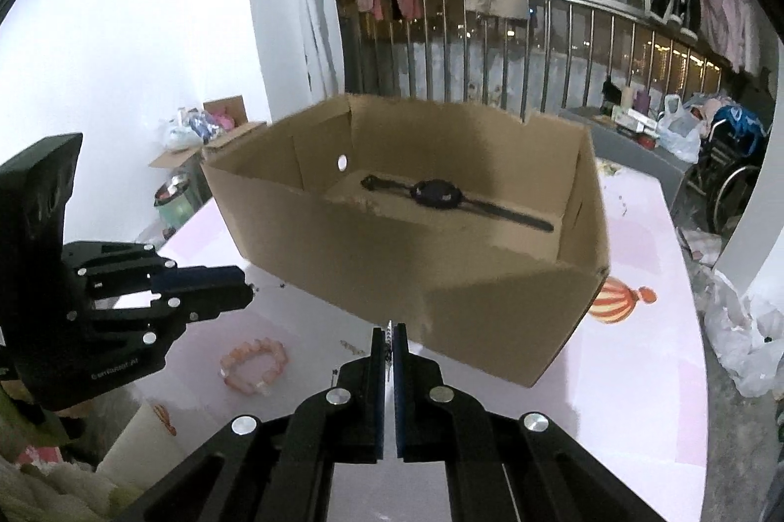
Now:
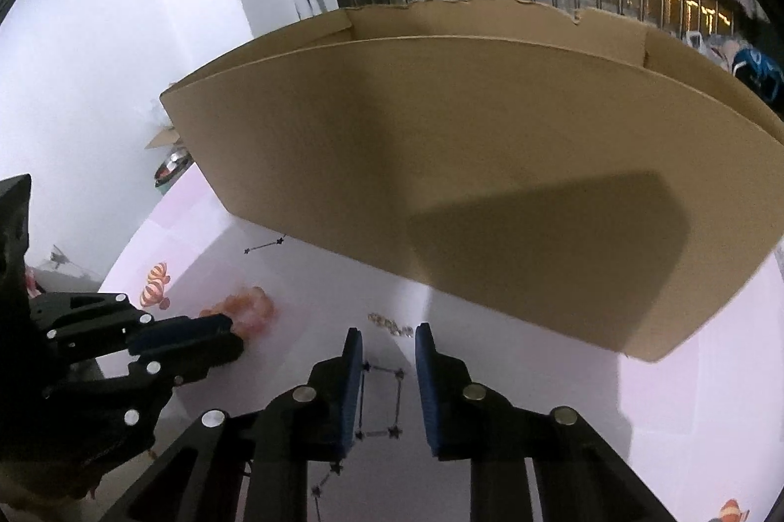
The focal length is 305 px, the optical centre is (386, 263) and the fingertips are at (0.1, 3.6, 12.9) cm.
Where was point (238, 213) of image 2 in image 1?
[251, 260]
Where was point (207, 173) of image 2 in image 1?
[229, 225]
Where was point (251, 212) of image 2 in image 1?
[262, 261]
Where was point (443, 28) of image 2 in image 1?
[422, 126]
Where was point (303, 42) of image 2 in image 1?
[310, 127]
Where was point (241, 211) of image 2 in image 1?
[254, 259]
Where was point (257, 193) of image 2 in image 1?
[269, 248]
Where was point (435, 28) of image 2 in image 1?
[415, 125]
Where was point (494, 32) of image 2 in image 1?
[460, 133]
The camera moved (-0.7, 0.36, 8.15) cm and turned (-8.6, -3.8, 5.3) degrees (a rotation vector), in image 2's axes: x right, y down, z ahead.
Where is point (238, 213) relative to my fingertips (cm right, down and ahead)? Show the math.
In image 1: (251, 260)
Lens distortion: small
With the camera's turn undone = (251, 260) rotated by (8.6, 3.8, -5.3) degrees = (272, 226)
Disparity in x = 272 - 238 = 34 px
Pixels from centre = 272 - 386 = -114 px
Depth = (focal length * move right - pixels from centre * move ahead) / disparity = (305 * (-0.7) - (-114) * 8.15) / 34 = (-213.5 - (-929.1)) / 34 = 715.6 / 34 = 21.0 cm
Right of the camera: about -11.3 cm
Down from the camera: about -3.8 cm
From the fingertips = (right, down, depth) - fingertips = (-11.3, -3.8, 21.0) - (0.1, 3.6, 12.9) = (-11.4, -7.4, 8.1) cm
Would the fingertips close on that exact spot? no
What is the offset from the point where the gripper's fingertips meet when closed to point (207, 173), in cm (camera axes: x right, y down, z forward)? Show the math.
In image 1: (229, 225)
Lens distortion: too large to triangulate
Depth by eye: about 17.9 cm
Right of the camera: about -12.5 cm
Down from the camera: about -6.3 cm
From the fingertips = (right, down, depth) - fingertips = (-12.5, -6.3, 17.9) - (0.1, 3.6, 12.9) = (-12.6, -9.9, 5.0) cm
Would the fingertips close on that exact spot? no
